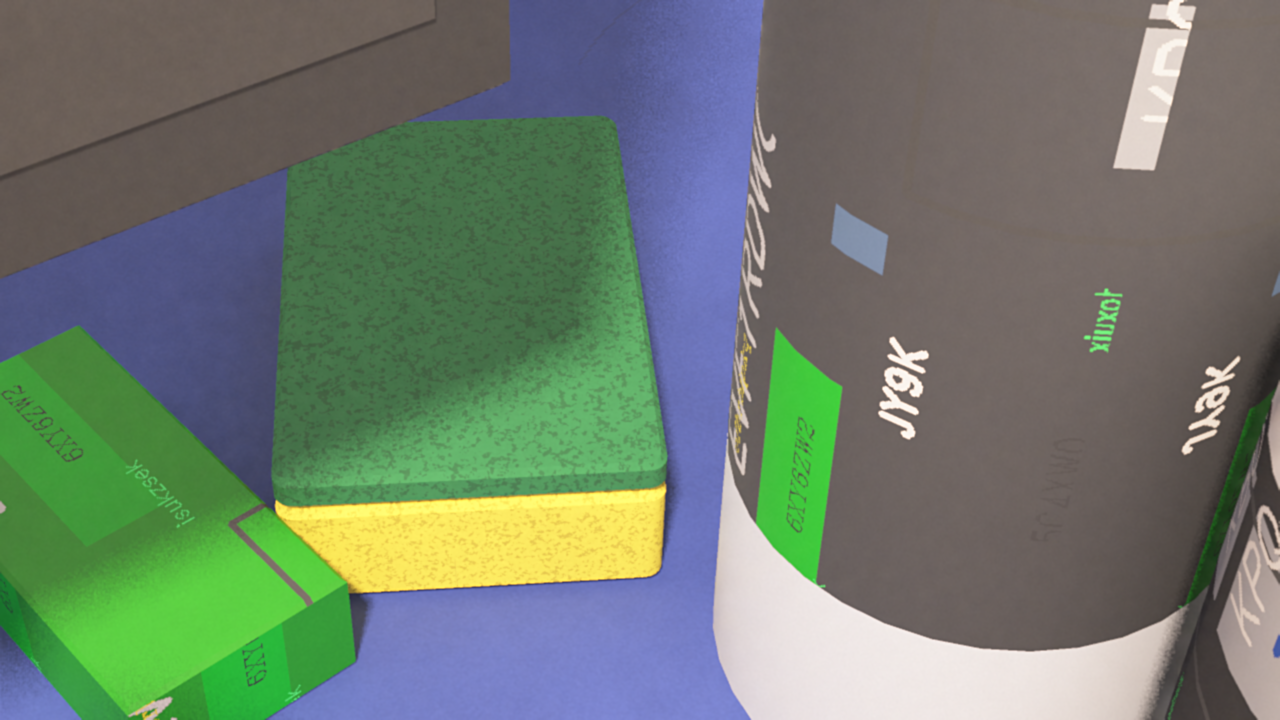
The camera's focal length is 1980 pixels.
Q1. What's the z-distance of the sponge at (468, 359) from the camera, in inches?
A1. About 12.7 inches

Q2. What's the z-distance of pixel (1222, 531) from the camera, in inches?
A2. About 10.5 inches

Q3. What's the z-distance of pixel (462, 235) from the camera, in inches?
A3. About 13.6 inches

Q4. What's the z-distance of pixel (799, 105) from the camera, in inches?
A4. About 9.1 inches

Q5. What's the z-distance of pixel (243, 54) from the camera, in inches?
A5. About 7.1 inches

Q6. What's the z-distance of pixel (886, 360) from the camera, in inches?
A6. About 9.4 inches

